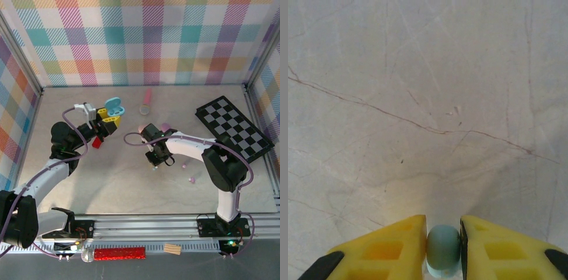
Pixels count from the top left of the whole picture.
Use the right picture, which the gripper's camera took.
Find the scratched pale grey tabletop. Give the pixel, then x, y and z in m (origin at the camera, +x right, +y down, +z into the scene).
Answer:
(442, 87), at (0.006, -0.020, 0.089)

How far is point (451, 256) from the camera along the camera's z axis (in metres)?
0.09

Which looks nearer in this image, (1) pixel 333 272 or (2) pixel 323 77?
(1) pixel 333 272

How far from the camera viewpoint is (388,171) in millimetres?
98

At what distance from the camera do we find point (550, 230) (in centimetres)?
10.1

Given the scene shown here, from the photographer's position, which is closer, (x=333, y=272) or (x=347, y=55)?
(x=333, y=272)

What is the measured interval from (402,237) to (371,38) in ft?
0.23

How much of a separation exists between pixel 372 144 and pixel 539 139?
0.07 m

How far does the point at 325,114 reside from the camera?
0.307 feet

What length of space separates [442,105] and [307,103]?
53 millimetres

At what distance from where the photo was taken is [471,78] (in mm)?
88

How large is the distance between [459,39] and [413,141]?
0.04 metres

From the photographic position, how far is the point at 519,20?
8.2 centimetres

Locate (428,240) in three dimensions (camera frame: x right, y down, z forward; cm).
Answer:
(0.0, 3.9, 8.8)

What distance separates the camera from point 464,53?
86 mm

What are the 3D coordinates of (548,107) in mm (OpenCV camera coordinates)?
(48, -13, 89)

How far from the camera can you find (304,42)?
88 mm
